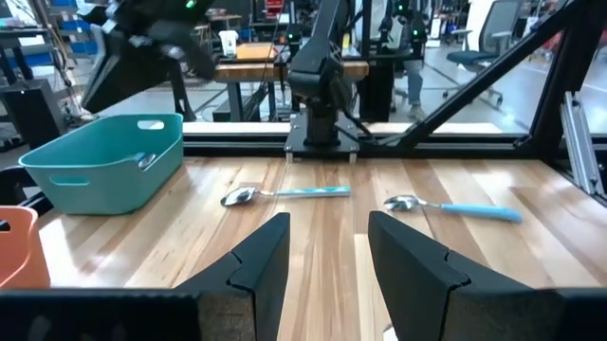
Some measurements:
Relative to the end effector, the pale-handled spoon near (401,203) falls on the right.
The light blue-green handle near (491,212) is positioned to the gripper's right.
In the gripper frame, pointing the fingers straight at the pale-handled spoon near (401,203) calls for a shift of 112 mm right and 115 mm down.
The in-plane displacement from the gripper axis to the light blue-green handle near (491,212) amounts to 212 mm right and 114 mm down.
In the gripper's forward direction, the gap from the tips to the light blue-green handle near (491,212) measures 232 mm.
